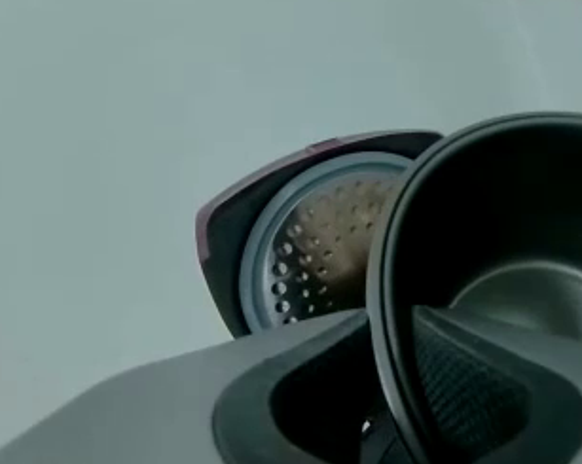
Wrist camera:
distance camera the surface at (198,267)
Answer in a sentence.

The depth of the surface at (198,267) is 399 millimetres.

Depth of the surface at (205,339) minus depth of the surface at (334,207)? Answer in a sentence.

The depth gap between the surface at (334,207) and the farther surface at (205,339) is 165 millimetres.

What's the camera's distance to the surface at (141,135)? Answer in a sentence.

The surface at (141,135) has a depth from the camera of 371 millimetres.

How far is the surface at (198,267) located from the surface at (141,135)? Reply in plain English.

Straight-line distance, the surface at (198,267) to the surface at (141,135): 186 millimetres.

